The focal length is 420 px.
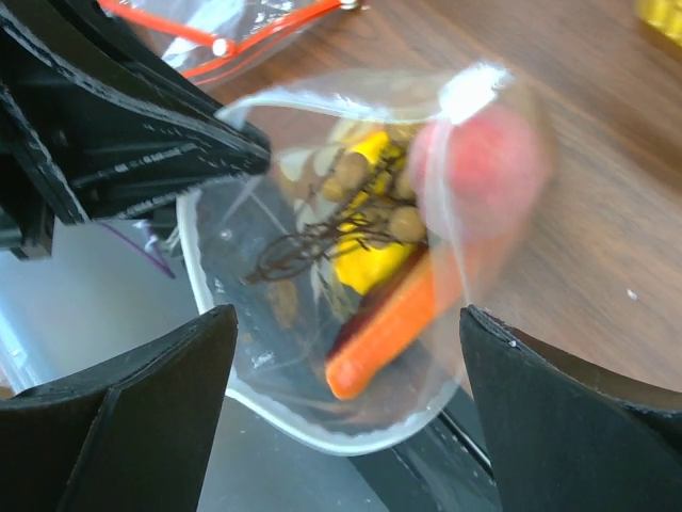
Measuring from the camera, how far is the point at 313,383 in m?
0.250

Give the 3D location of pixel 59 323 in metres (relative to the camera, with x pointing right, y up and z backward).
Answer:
(-0.460, -0.097, -0.656)

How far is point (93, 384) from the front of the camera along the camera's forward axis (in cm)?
7.8

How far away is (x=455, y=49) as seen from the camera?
37.2 centimetres

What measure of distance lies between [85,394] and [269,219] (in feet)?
0.540

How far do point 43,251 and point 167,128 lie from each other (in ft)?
0.211

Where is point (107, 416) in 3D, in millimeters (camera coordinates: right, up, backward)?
(-41, -26, -70)

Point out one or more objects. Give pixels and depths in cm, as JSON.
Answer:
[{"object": "red-strip bag", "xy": [256, 28], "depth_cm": 40.7}]

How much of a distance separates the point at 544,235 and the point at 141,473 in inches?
13.67

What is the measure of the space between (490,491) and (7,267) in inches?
31.79

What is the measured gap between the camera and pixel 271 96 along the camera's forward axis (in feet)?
0.558

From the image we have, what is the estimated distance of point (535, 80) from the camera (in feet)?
1.137

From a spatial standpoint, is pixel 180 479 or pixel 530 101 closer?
pixel 180 479

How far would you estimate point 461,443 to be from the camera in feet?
1.301

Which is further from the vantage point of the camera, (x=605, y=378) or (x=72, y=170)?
(x=72, y=170)

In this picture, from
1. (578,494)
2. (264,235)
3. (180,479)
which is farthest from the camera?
(264,235)

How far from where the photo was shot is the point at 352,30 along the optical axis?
412 millimetres

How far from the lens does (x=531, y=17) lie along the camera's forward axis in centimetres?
34.4
